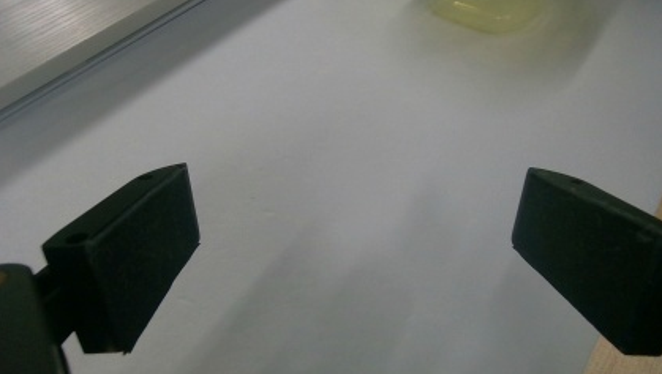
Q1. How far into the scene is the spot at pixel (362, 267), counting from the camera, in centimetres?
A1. 13.2cm

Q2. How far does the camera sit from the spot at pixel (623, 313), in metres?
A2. 0.061m

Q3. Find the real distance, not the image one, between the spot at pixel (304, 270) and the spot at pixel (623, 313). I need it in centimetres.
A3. 9.5cm

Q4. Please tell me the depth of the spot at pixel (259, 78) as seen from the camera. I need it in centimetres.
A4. 18.8cm

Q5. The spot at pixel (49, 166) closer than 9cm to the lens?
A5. no

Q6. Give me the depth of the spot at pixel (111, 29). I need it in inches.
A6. 7.5in

